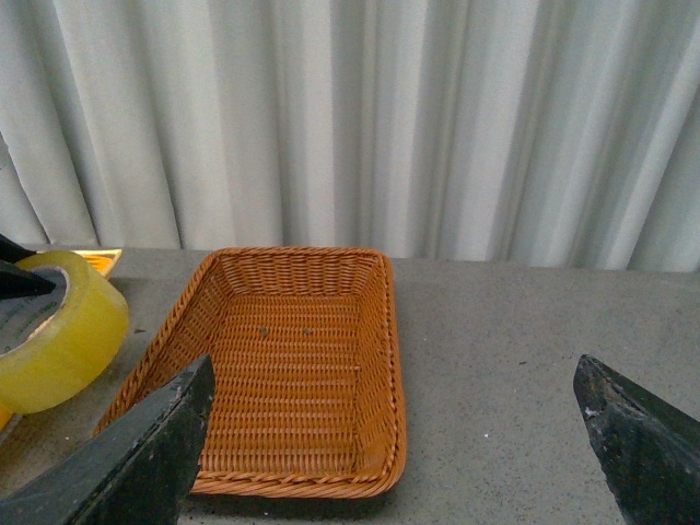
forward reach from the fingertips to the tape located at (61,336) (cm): 15
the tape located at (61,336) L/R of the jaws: left
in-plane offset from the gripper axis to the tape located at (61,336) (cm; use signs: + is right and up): -20, -11
